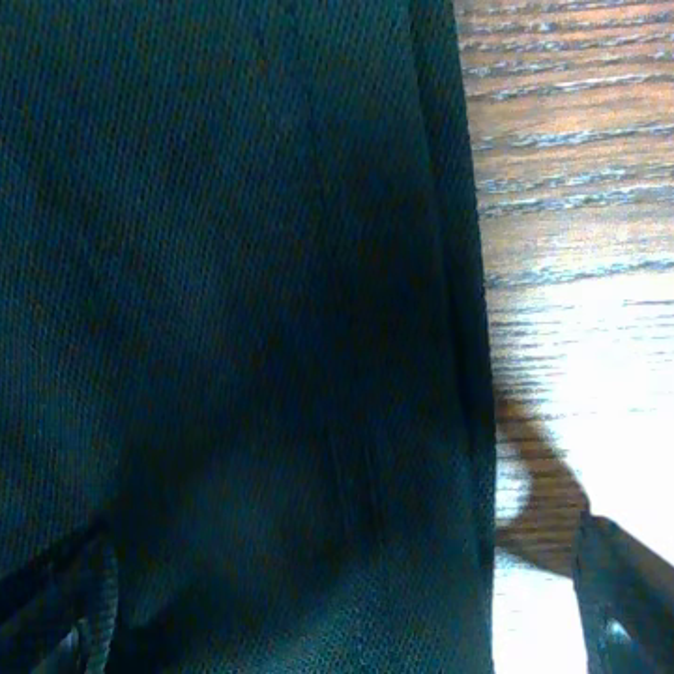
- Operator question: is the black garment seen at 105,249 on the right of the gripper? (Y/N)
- N
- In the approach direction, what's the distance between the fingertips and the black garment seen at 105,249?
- Looks like 0.4 in.
